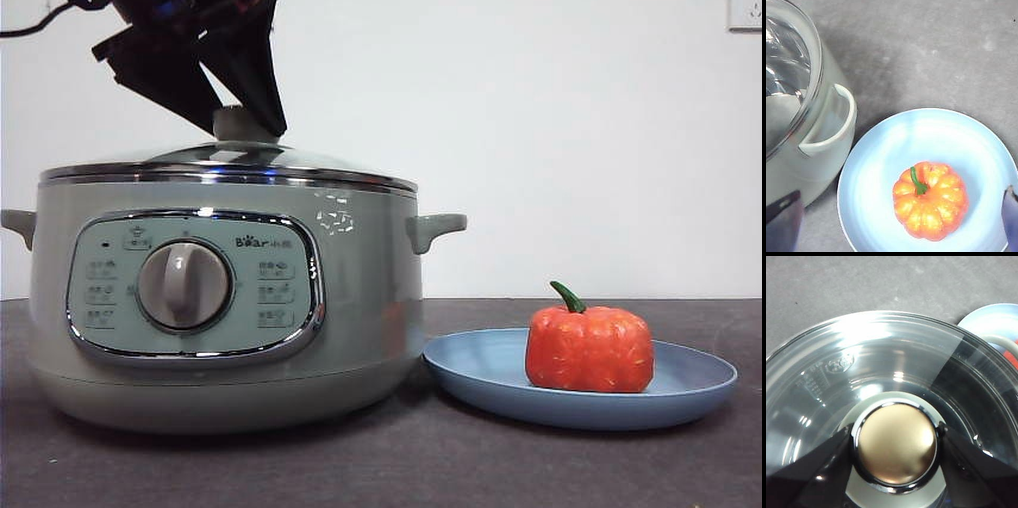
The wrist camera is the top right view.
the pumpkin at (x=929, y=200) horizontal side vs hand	right
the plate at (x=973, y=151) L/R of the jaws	right
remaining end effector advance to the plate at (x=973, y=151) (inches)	9.8
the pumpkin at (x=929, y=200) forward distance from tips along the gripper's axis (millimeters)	168
